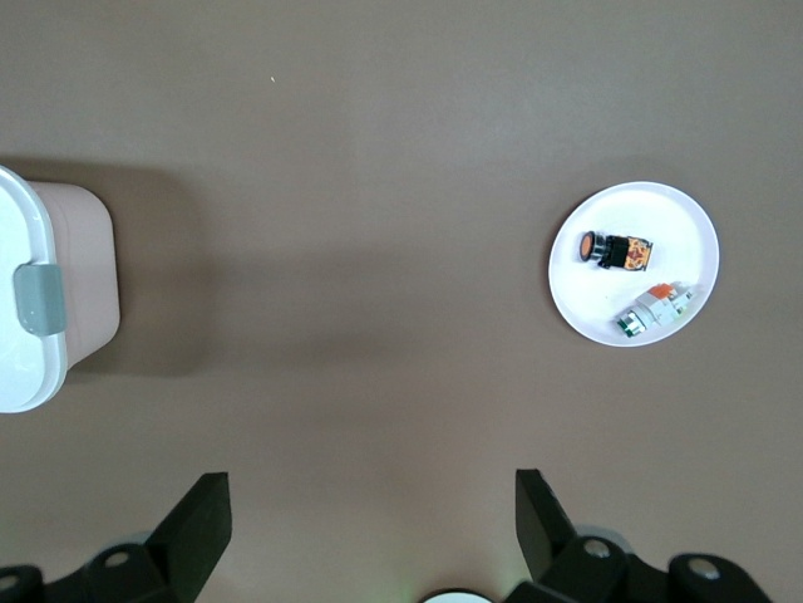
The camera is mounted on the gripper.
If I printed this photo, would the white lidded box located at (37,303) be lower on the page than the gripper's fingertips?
No.

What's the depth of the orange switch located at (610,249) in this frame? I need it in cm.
The depth is 52.0 centimeters.

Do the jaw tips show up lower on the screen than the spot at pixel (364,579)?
No.

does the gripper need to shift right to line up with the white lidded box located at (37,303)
No.

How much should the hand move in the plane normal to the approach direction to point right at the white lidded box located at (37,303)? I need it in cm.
To line the gripper up with the white lidded box located at (37,303) in its own frame, it should move 31.8 centimeters to the left and 2.8 centimeters up.

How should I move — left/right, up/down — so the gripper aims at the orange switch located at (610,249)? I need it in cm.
Just 23.6 centimeters to the right and 7.6 centimeters up.

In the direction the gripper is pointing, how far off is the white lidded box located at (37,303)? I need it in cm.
About 27.8 centimeters along the axis.

